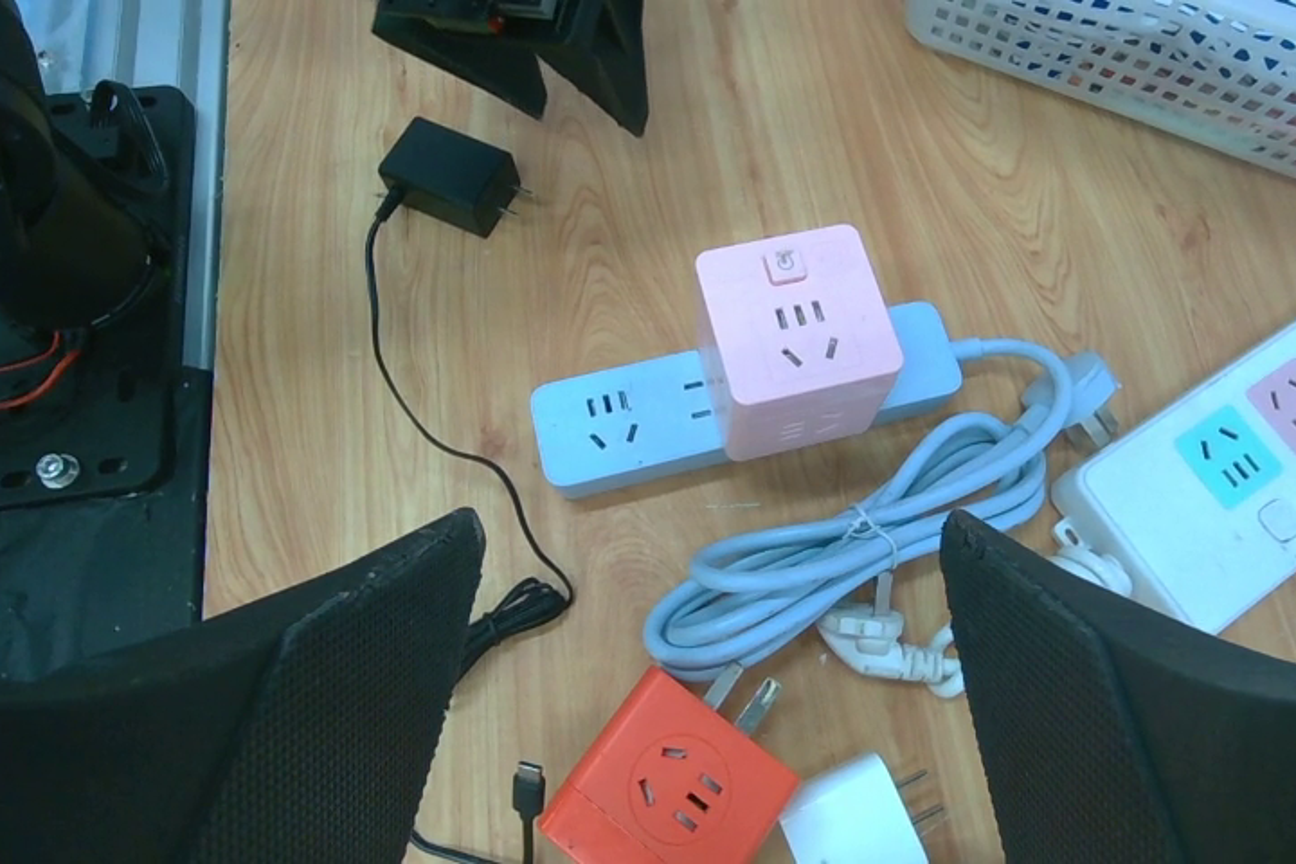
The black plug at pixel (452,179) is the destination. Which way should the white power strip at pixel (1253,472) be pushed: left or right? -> left
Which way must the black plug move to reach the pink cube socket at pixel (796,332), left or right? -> right
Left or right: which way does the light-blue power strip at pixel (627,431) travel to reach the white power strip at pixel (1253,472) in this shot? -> right
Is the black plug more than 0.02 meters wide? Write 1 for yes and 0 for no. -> 1
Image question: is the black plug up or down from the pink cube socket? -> up
